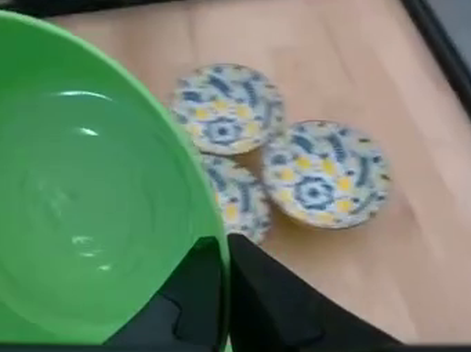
For my lab report, what is the width of the patterned bowl at (326, 171)?
A. 27 mm B. 13 mm C. 57 mm D. 119 mm
D. 119 mm

